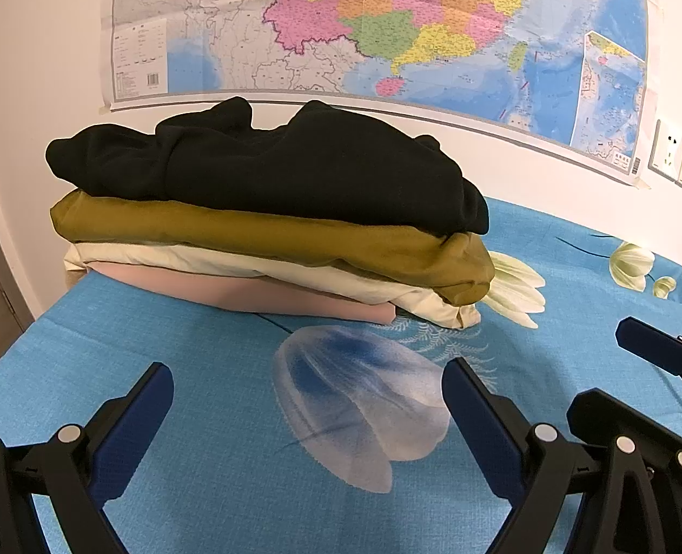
Q: From where this photo was taken, how far away is pixel (345,546)?
A: roughly 13.4 centimeters
Q: From where this photo was taken, how far away is pixel (458,177)?
A: roughly 25.1 centimeters
Q: From where this photo was taken, how far away is pixel (356,369)?
A: roughly 23.6 centimeters
Q: From where this photo was taken, how far away is pixel (408,15)?
A: roughly 32.0 centimeters
